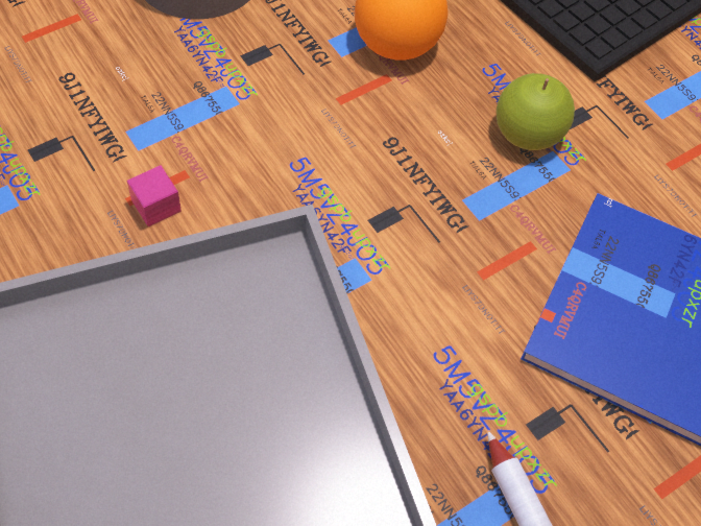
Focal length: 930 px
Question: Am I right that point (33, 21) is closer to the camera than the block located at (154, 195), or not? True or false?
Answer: false

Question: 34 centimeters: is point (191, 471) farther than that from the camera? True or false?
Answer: true

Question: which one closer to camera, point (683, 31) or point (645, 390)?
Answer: That's point (645, 390).

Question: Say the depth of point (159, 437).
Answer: 60.5 centimeters from the camera.

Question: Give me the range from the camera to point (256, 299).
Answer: Point (256, 299) sits about 66.1 centimeters away.

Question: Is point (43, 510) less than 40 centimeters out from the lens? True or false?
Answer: false

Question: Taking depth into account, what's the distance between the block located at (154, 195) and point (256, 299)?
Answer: ~10.5 centimeters

